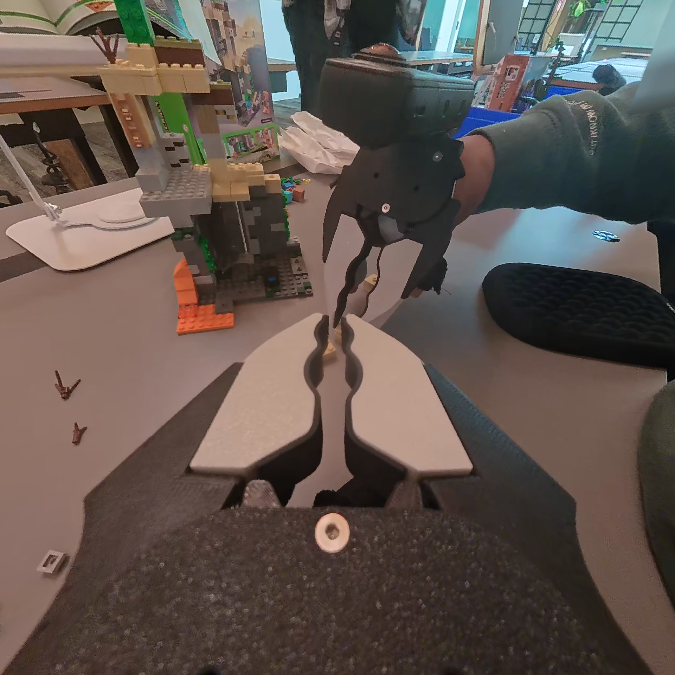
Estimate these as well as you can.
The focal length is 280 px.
Operator: is the point at (558, 631) behind the point at (272, 29) depth-wise
[A] No [B] Yes
Robot: [A] No
Operator: Can you tell how far the point at (396, 408) is from the camera?
[A] 7.8 centimetres [B] 14.5 centimetres
Robot: [A] 7.8 centimetres
Operator: Depth check: which is nearer the camera, the point at (171, 96) or the point at (671, 559)?
[A] the point at (171, 96) [B] the point at (671, 559)
Robot: [B] the point at (671, 559)
Operator: Please estimate how far the point at (671, 559) lies from the point at (396, 408).
[A] 19.9 centimetres [B] 170.7 centimetres [C] 83.3 centimetres [D] 40.7 centimetres
Robot: [A] 19.9 centimetres
Operator: How far are the point at (272, 29) and the point at (558, 631) from each other?
[A] 655.7 centimetres [B] 315.4 centimetres
Robot: [A] 655.7 centimetres
Operator: Where along the depth axis is the point at (64, 459), counting from the camera?
[A] 77.2 centimetres [B] 37.0 centimetres [C] 17.7 centimetres
Robot: [C] 17.7 centimetres
